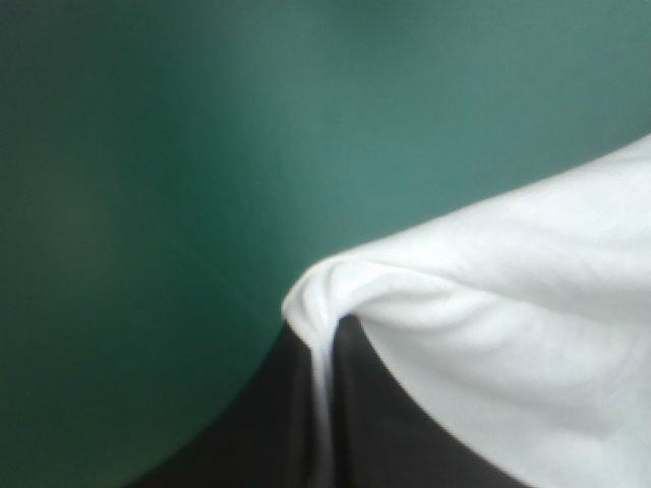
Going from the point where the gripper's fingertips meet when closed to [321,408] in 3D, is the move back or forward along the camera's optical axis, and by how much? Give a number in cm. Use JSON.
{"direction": "back", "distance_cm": 2.4}

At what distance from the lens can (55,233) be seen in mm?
280

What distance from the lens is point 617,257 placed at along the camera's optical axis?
228 millimetres

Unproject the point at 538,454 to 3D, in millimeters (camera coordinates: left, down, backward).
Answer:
(-94, 102, -220)

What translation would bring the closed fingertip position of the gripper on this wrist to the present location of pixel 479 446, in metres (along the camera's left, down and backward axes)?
(-0.066, 0.065, -0.096)

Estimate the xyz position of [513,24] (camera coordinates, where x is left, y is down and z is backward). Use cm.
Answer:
(-11.2, -11.3, -29.6)

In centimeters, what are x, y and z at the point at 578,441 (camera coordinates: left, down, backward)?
(-11.2, 9.8, -22.2)

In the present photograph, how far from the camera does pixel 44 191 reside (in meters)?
0.288

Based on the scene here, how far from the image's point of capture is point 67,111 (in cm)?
30.4

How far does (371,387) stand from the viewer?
84mm

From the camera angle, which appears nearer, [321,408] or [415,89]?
[321,408]

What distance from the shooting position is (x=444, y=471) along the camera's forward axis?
0.200 ft

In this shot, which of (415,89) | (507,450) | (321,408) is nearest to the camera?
(321,408)

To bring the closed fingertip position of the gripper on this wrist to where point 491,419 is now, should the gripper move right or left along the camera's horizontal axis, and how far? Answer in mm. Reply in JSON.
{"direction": "right", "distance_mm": 72}

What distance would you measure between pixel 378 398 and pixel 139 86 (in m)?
0.276

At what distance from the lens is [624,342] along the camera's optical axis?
23.0 centimetres

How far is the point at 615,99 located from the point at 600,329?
0.421ft

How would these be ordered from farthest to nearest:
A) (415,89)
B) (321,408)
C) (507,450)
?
(415,89) → (507,450) → (321,408)

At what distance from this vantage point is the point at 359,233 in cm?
26.4

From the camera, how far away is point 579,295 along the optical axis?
0.746ft

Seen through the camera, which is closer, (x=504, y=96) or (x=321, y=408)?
(x=321, y=408)

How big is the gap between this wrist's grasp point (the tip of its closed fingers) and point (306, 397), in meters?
0.034

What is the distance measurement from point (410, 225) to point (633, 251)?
0.330 feet

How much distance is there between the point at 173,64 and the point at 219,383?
0.190m

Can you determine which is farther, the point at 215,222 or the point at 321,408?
the point at 215,222

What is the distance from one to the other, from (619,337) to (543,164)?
0.092 metres

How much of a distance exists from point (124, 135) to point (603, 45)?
27.8 cm
